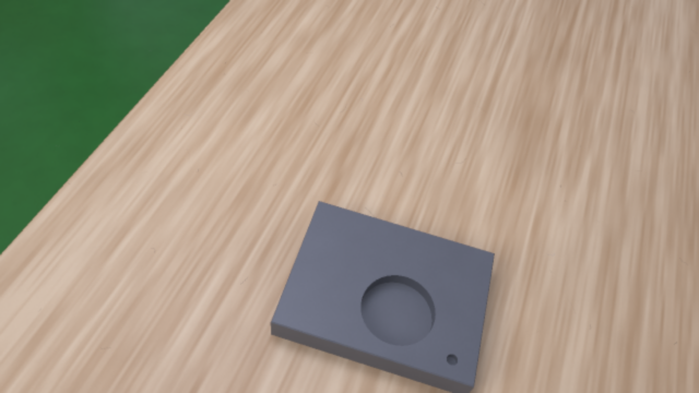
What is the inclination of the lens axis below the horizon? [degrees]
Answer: 55
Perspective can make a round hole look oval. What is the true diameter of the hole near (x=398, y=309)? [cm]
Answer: 3.3
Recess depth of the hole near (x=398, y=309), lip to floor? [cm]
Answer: 0.7
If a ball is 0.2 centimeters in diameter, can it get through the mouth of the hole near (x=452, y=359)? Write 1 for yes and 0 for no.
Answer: 1
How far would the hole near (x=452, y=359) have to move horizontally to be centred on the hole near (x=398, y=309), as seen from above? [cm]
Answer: 3.0
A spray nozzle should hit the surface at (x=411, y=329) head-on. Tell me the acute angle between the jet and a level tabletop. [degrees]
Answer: 90
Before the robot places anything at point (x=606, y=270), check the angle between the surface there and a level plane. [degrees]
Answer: 0
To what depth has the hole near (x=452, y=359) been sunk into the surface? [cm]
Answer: 0.3
